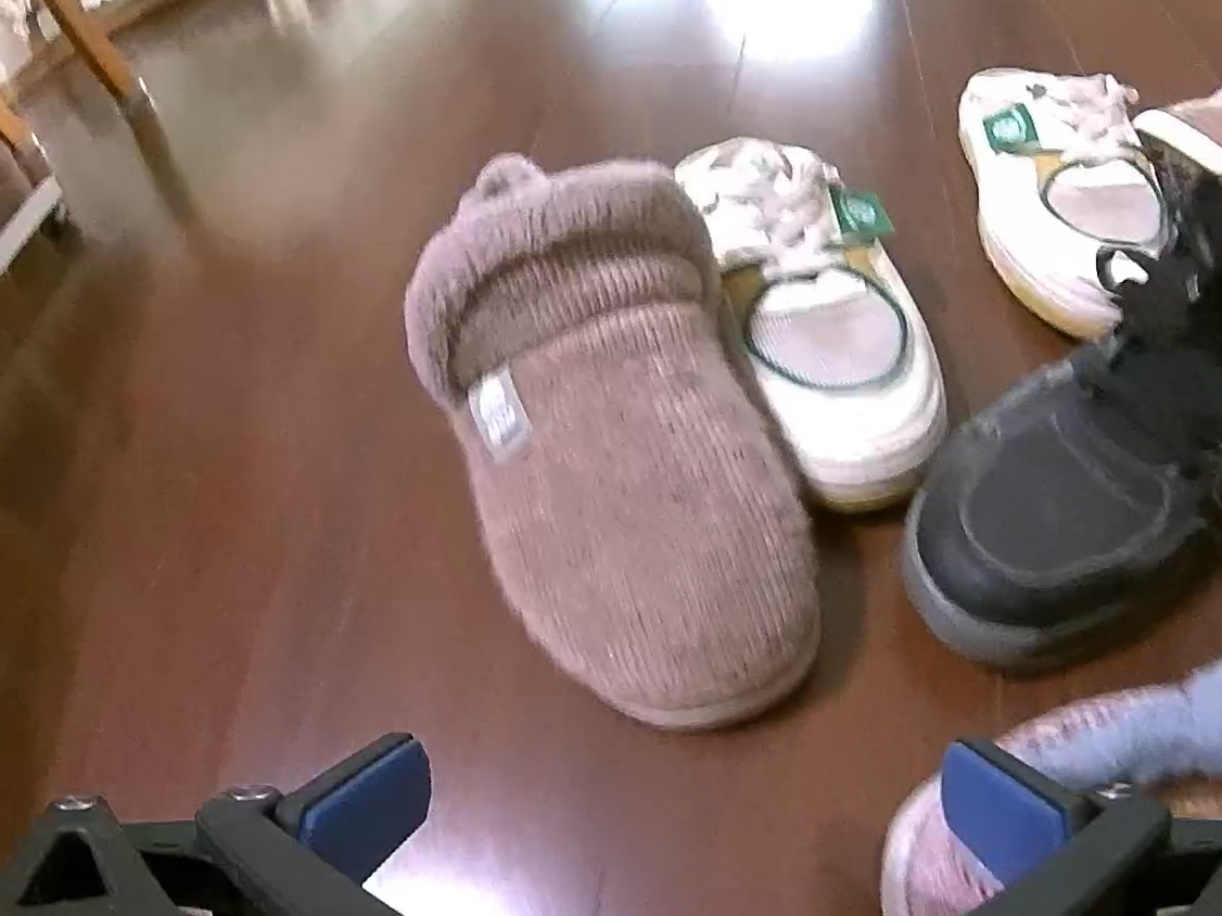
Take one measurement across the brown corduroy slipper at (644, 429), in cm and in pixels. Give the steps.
True size ≈ 11.5 cm
Edge pixels: (472, 494), (753, 389)
Apparent size = √((753 − 472)² + (494 − 389)²) = 300 px
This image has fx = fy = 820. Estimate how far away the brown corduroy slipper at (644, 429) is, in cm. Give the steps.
Distance from the camera = focal length × true size ÷ apparent size = 820 × 11.5 ÷ 300 = 31.4 cm
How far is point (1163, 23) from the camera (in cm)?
63.9
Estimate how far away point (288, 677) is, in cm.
34.2
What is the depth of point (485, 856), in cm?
29.5
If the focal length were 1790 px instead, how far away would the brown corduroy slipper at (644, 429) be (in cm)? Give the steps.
Distance from the camera = focal length × true size ÷ apparent size = 1790 × 11.5 ÷ 300 = 68.6 cm
